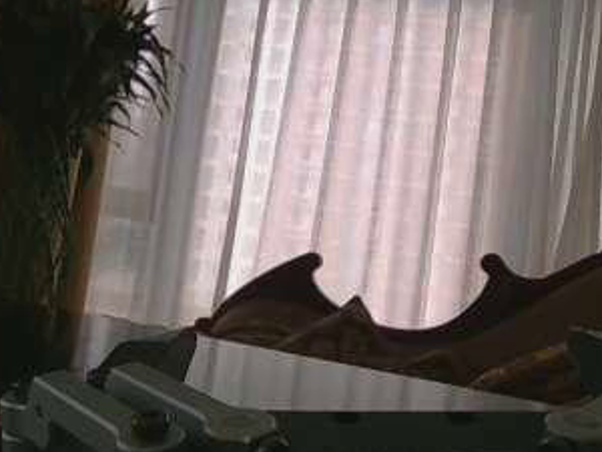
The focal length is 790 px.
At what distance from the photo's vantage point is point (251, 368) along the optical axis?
1072 millimetres

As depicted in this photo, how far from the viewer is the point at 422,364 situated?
2.134 m

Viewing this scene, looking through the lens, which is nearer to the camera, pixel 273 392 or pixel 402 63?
pixel 273 392

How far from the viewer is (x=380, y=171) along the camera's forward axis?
9.882 feet

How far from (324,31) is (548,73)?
0.894 metres

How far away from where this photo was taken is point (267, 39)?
3.171 m

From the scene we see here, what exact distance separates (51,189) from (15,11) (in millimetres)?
587

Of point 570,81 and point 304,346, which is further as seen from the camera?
point 570,81

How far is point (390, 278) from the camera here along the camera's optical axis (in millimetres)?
2991

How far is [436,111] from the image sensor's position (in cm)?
295.0

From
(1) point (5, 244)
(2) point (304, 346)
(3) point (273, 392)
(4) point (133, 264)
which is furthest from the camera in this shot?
(4) point (133, 264)

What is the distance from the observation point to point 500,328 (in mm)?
2256

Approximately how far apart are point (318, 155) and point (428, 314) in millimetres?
745

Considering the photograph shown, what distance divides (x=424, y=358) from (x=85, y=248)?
169.0 cm

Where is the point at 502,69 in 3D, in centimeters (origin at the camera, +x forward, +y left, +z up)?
(287.5, -75.7, 58.7)

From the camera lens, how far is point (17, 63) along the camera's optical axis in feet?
8.329

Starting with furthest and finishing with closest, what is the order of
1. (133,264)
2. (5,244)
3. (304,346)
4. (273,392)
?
(133,264) > (5,244) > (304,346) > (273,392)

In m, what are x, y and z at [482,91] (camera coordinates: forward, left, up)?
(2.898, -0.685, 0.507)

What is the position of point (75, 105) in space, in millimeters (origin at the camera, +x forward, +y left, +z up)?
(2586, 734, 396)

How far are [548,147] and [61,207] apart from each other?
1.724 metres

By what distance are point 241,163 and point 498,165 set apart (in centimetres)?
101.9

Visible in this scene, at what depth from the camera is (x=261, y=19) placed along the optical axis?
318.1cm
